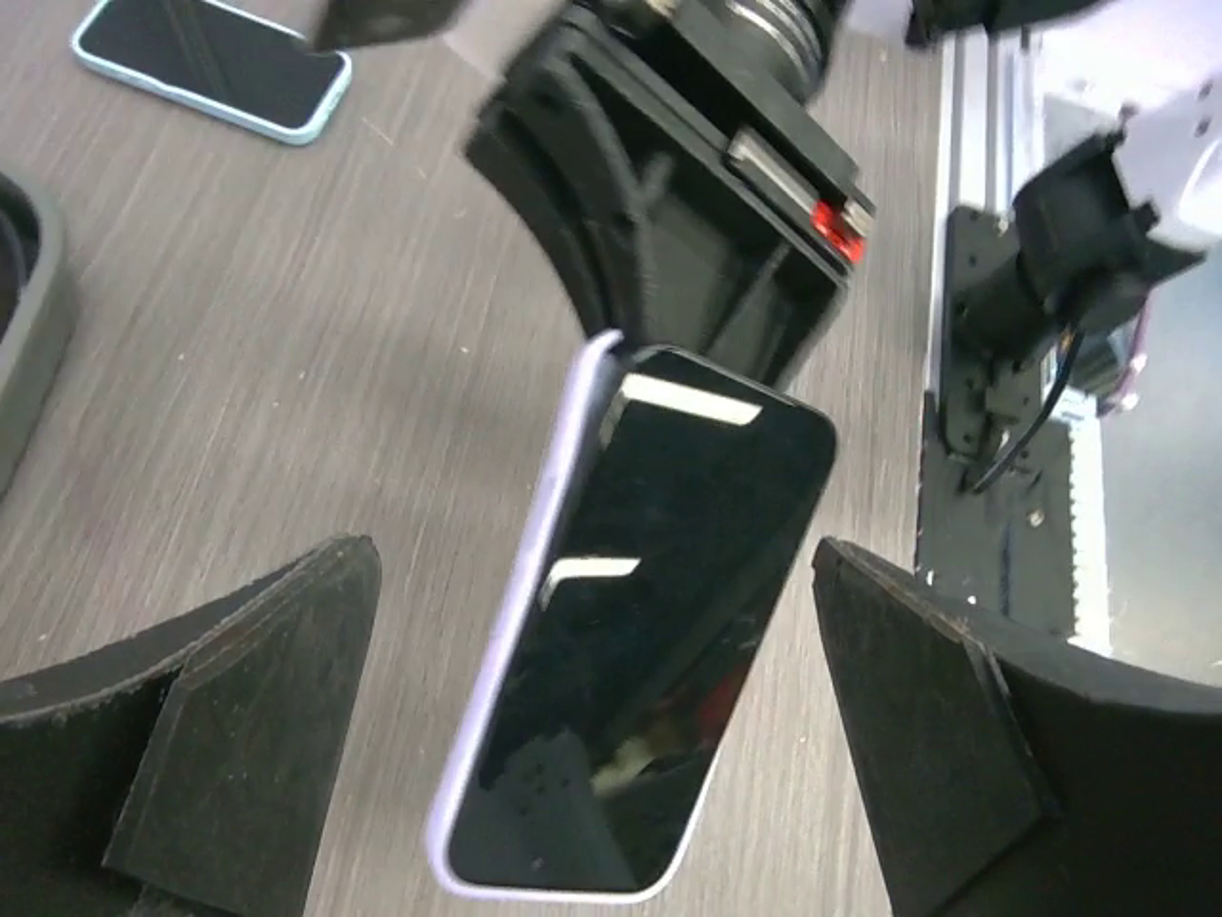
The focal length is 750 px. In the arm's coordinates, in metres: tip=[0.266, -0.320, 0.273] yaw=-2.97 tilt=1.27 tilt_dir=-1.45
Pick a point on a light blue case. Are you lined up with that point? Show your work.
Light blue case: pixel (302, 134)
Going straight down, the gripper lands at: (576, 590)
Offset right in the image ≈ -0.150 m
Offset up in the image ≈ 0.322 m
Image right, in the arm's axes = (cos(yaw), sin(yaw)) = (cos(-2.97), sin(-2.97)) = (-0.985, -0.171)
Image up, in the arm's axes = (-sin(yaw), cos(yaw)) = (0.171, -0.985)
Move = offset right · image right + offset up · image up = -0.150 · (-0.985, -0.171) + 0.322 · (0.171, -0.985) = (0.203, -0.292) m
Goal = tip + move = (0.266, -0.320) + (0.203, -0.292) = (0.469, -0.612) m
Length of the move = √(0.203² + (-0.292)²) = 0.356 m
Lined up (within 0.02 m)? 0.356 ≥ 0.02, so no
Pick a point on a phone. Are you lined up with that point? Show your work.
Phone: pixel (684, 472)
Going straight down, the gripper lands at: (576, 590)
Offset right in the image ≈ 0.025 m
Offset up in the image ≈ 0.029 m
Image right, in the arm's axes = (cos(yaw), sin(yaw)) = (cos(-2.97), sin(-2.97)) = (-0.985, -0.171)
Image up, in the arm's axes = (-sin(yaw), cos(yaw)) = (0.171, -0.985)
Move = offset right · image right + offset up · image up = 0.025 · (-0.985, -0.171) + 0.029 · (0.171, -0.985) = (-0.020, -0.033) m
Goal = tip + move = (0.266, -0.320) + (-0.020, -0.033) = (0.246, -0.353) m
Length of the move = √((-0.020)² + (-0.033)²) = 0.039 m
Lined up (within 0.02 m)? 0.039 ≥ 0.02, so no
